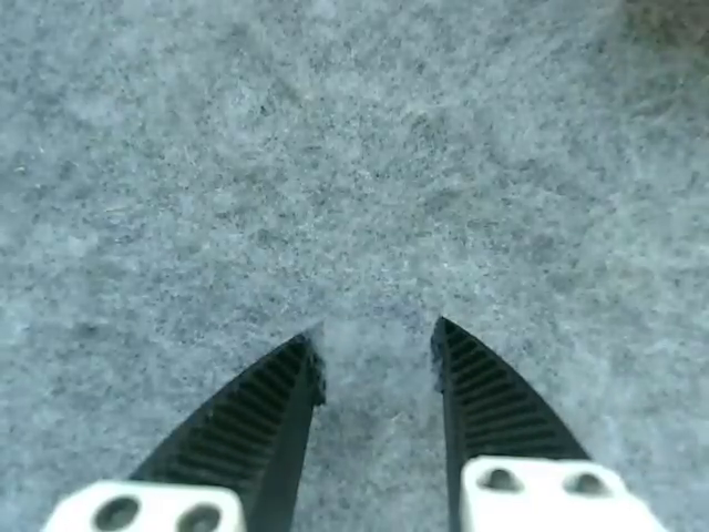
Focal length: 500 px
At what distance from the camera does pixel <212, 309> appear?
I'd say 13.4 centimeters.

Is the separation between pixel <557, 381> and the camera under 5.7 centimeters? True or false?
false

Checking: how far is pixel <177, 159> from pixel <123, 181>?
Somewhere around 1.6 centimeters.

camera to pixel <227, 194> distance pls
The camera is 13.5 centimeters from pixel <227, 194>.

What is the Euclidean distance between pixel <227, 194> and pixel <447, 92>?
My estimate is 6.4 centimeters.

